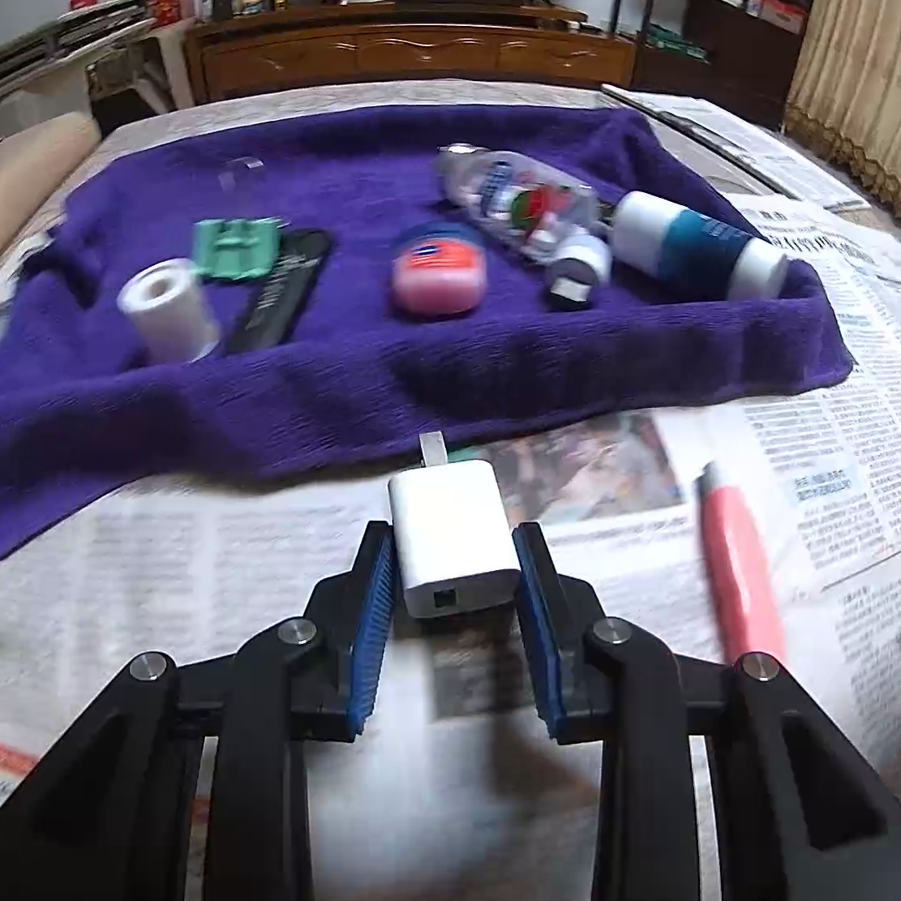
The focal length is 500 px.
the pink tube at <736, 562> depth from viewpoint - 12.1 centimetres.
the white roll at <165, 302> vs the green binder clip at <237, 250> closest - The white roll.
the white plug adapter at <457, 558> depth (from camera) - 10.2 centimetres.
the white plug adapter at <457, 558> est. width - 2.5 centimetres.
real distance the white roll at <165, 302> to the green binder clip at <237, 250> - 5.7 centimetres.
